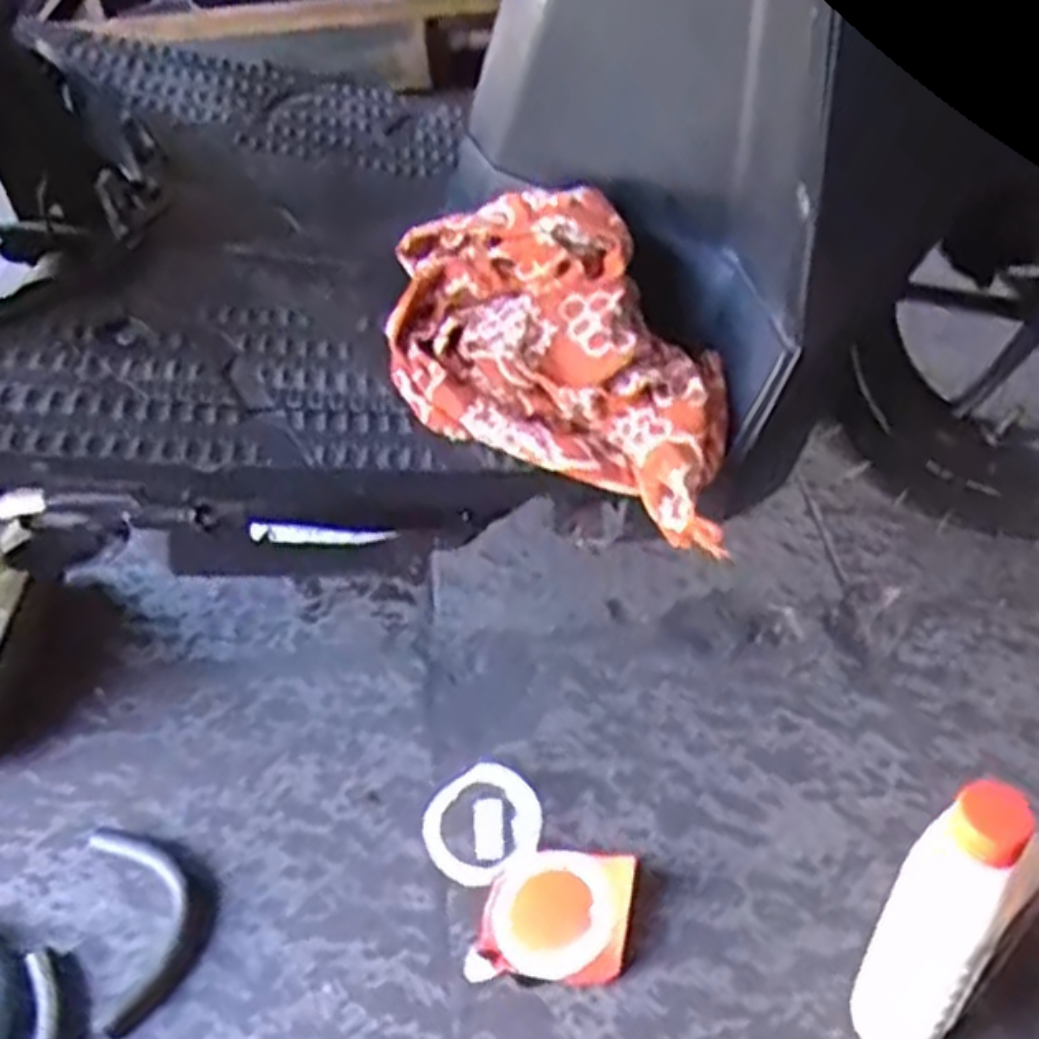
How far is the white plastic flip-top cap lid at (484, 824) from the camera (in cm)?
65.6
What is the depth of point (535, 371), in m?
0.452
